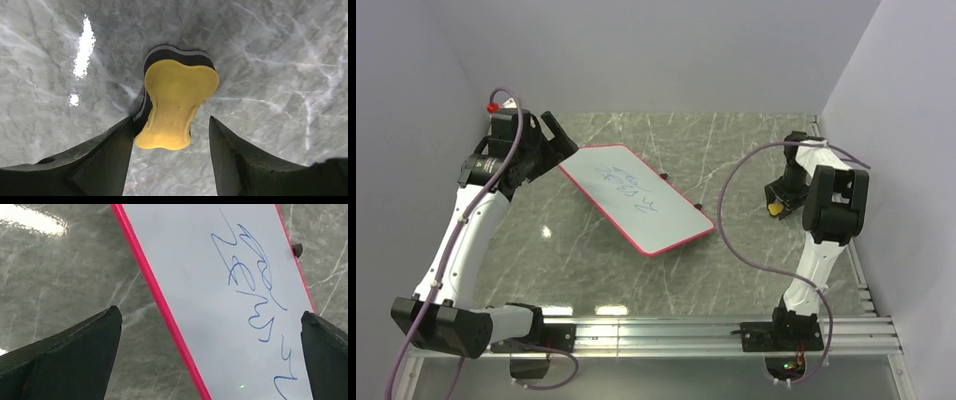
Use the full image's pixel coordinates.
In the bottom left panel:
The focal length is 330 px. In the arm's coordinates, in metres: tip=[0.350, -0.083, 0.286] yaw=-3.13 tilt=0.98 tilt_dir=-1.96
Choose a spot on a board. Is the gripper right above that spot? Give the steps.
Board: at (191, 227)
Going straight down, the gripper lands at: (152, 303)
Gap right in the image ≈ 0.045 m
Gap up in the image ≈ 0.059 m
Image right, in the arm's axes = (cos(yaw), sin(yaw)) = (cos(-3.13), sin(-3.13)) = (-1.000, -0.012)
Image up, in the arm's axes = (-sin(yaw), cos(yaw)) = (0.012, -1.000)
Move = gap right × image right + gap up × image up = 0.045 × (-1.000, -0.012) + 0.059 × (0.012, -1.000) = (-0.044, -0.060) m
Target = tip + move = (0.350, -0.083) + (-0.044, -0.060) = (0.306, -0.143) m
Length of the move = √((-0.044)² + (-0.060)²) = 0.074 m
Lined up (within 0.02 m)? 0.074 ≥ 0.02, so no
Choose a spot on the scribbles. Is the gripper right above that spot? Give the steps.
Scribbles: at (253, 286)
Going straight down, the gripper lands at: (152, 303)
Gap right in the image ≈ 0.133 m
Gap up in the image ≈ 0.009 m
Image right, in the arm's axes = (cos(yaw), sin(yaw)) = (cos(-3.13), sin(-3.13)) = (-1.000, -0.012)
Image up, in the arm's axes = (-sin(yaw), cos(yaw)) = (0.012, -1.000)
Move = gap right × image right + gap up × image up = 0.133 × (-1.000, -0.012) + 0.009 × (0.012, -1.000) = (-0.133, -0.011) m
Target = tip + move = (0.350, -0.083) + (-0.133, -0.011) = (0.217, -0.094) m
Length of the move = √((-0.133)² + (-0.011)²) = 0.133 m
Lined up (within 0.02 m)? 0.133 ≥ 0.02, so no
